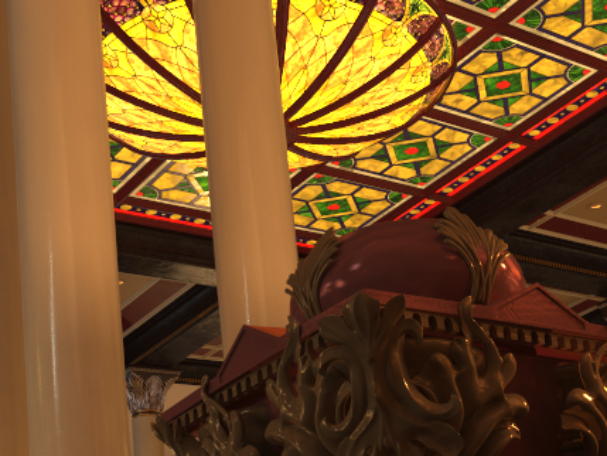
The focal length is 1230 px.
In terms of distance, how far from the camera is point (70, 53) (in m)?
5.24

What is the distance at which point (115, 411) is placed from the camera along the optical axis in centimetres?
470

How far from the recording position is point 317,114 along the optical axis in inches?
374

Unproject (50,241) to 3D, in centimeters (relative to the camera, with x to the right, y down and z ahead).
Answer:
(-92, 7, 490)

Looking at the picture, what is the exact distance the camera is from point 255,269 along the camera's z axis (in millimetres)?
5329

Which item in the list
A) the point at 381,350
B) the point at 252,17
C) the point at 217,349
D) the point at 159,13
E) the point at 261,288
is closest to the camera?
the point at 381,350

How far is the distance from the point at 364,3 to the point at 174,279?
188 inches

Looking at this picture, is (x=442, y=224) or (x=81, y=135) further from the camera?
(x=81, y=135)

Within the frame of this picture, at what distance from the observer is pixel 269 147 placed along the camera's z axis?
220 inches

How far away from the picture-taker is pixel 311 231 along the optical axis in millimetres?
12773

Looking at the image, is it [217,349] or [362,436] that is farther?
[217,349]

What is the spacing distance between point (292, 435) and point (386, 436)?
0.12 meters

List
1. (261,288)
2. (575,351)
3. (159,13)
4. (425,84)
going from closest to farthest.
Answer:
(575,351) → (261,288) → (159,13) → (425,84)

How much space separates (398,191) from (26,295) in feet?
24.1

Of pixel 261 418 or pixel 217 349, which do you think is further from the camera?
pixel 217 349

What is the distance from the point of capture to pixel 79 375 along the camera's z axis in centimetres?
469

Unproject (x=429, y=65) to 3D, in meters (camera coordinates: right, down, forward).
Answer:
(0.94, -1.20, 9.63)

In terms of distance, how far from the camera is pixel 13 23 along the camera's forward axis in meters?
5.35

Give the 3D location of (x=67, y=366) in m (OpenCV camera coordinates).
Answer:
(-0.84, 0.51, 4.69)

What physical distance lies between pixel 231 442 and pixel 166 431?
0.48 ft

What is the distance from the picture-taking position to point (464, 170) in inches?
459

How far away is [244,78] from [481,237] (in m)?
4.29

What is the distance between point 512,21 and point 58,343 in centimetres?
578
